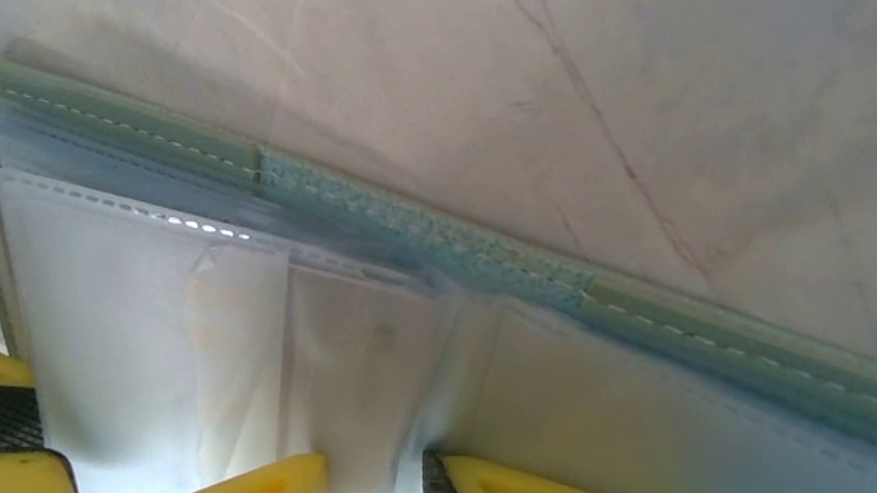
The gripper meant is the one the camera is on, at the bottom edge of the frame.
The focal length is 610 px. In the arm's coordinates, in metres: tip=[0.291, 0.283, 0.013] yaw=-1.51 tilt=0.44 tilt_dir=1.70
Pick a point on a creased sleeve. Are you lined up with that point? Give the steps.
Creased sleeve: pixel (370, 347)
Spot straight below the gripper: (386, 483)
Offset right in the picture ≈ -0.001 m
Offset up in the picture ≈ 0.025 m
Picture right, in the arm's axes = (cos(yaw), sin(yaw)) = (cos(-1.51), sin(-1.51)) = (0.061, -0.998)
Picture up, in the arm's axes = (-sin(yaw), cos(yaw)) = (0.998, 0.061)
Move = offset right × picture right + offset up × picture up = -0.001 × (0.061, -0.998) + 0.025 × (0.998, 0.061) = (0.025, 0.003) m
Goal = tip + move = (0.291, 0.283) + (0.025, 0.003) = (0.316, 0.286) m
Distance to move = √(0.025² + 0.003²) = 0.025 m
Lined up (within 0.02 m)? 0.025 ≥ 0.02, so no
